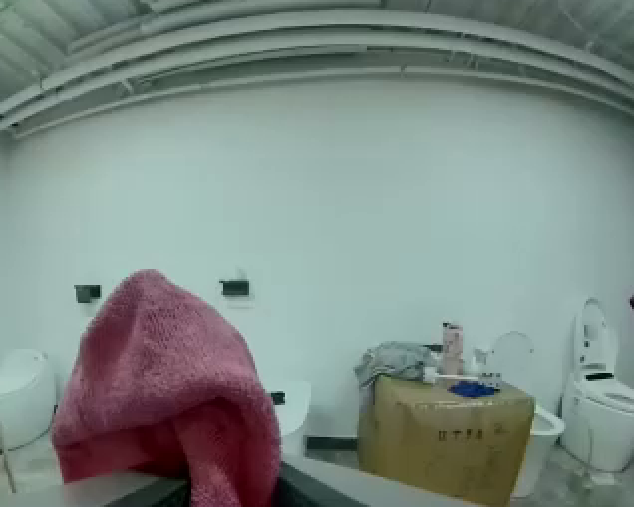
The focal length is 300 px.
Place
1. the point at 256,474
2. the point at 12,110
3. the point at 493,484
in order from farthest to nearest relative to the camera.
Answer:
the point at 12,110
the point at 493,484
the point at 256,474

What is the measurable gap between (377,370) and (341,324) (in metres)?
0.46

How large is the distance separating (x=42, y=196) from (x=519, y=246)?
3483mm

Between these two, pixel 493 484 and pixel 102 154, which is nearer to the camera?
pixel 493 484

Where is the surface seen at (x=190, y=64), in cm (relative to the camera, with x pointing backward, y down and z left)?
(-182.8, -132.3, 78.9)

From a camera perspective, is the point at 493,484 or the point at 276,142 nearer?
the point at 493,484

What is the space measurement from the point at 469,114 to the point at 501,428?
1.90 m

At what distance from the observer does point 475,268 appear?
1.87 m

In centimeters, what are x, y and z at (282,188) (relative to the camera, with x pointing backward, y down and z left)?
(-188.1, -40.5, 20.8)

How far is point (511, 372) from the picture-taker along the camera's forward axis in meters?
1.59

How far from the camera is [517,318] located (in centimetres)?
185.5

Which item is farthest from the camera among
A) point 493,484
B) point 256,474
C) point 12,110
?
point 12,110

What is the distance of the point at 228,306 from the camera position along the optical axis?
1.79 meters

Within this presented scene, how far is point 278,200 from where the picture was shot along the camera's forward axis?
187.3 centimetres

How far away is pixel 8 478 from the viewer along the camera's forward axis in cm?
62.3

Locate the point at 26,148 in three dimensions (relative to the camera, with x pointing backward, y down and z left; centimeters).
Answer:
(-183.9, -104.3, 238.9)

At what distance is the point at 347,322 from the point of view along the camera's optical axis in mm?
1808

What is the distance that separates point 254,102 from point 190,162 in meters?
0.58

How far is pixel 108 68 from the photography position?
160.5 cm

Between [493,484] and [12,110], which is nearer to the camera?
[493,484]

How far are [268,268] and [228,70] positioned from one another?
1.39 m

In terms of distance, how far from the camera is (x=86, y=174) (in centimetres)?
184.0

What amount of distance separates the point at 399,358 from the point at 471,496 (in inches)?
26.72
